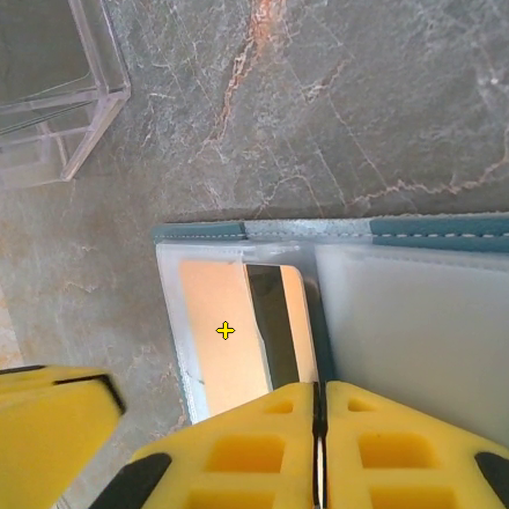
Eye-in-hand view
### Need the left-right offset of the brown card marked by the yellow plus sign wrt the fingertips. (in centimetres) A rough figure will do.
left 3 cm

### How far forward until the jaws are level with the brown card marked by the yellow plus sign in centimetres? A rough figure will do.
4 cm

